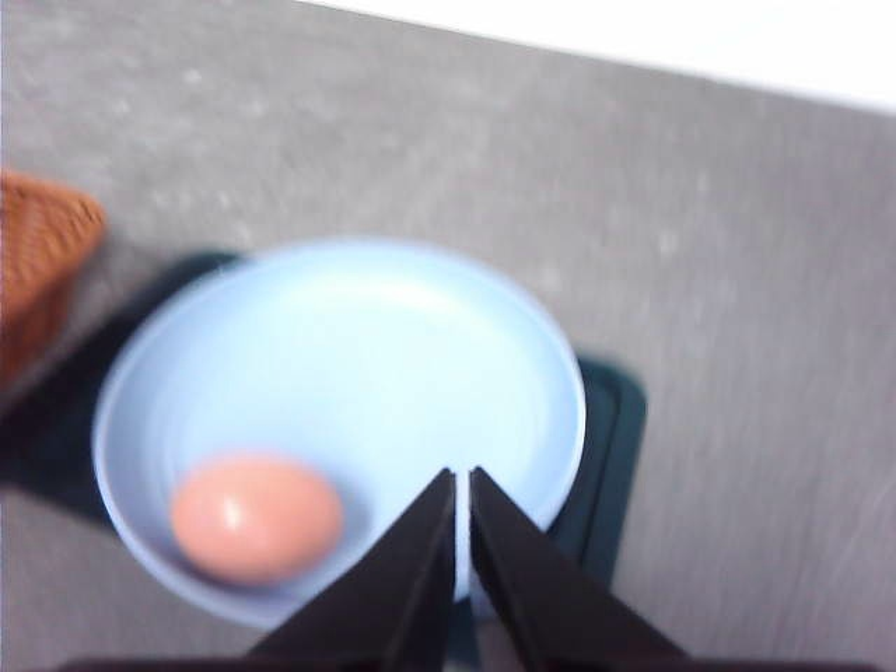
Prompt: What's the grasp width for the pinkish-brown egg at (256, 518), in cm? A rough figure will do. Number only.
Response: 6

